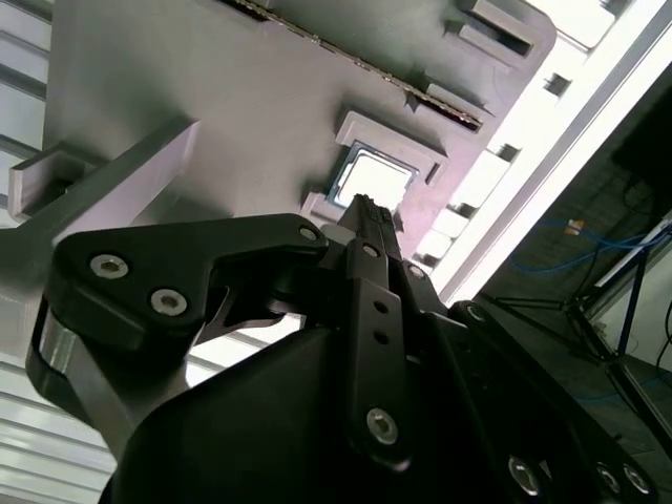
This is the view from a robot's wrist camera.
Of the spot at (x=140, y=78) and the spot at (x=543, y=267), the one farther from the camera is the spot at (x=543, y=267).
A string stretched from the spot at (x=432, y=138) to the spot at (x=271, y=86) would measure 8.6 cm.
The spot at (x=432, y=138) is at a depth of 21.7 cm.
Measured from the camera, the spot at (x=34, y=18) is 20.0 cm away.
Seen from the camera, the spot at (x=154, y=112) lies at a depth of 21.5 cm.
